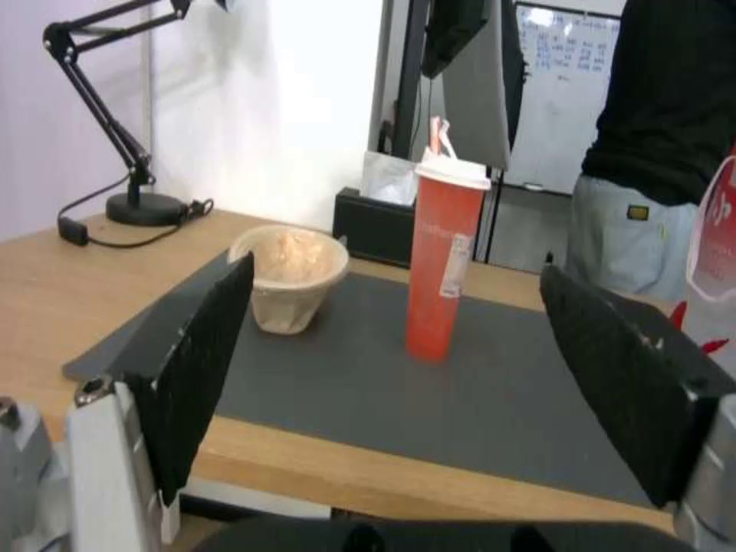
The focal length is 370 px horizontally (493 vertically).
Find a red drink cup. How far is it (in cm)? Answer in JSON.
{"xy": [453, 185], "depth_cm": 40.6}
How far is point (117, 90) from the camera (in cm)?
86.4
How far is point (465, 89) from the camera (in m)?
1.897
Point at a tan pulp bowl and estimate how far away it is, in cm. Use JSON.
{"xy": [300, 263], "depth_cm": 56.5}
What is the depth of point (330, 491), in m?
0.298
